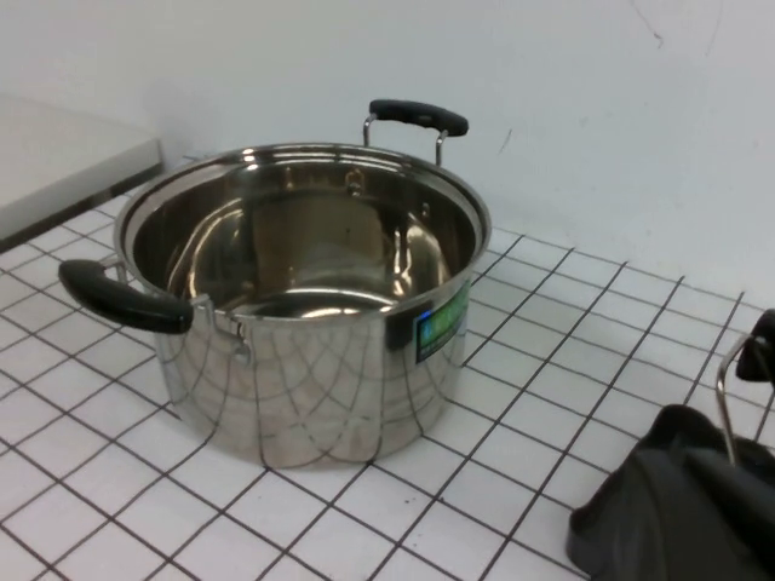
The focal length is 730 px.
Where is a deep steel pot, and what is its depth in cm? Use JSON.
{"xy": [303, 271], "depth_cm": 56.7}
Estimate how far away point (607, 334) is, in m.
0.569
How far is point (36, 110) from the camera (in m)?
0.904
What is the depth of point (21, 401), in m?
0.494
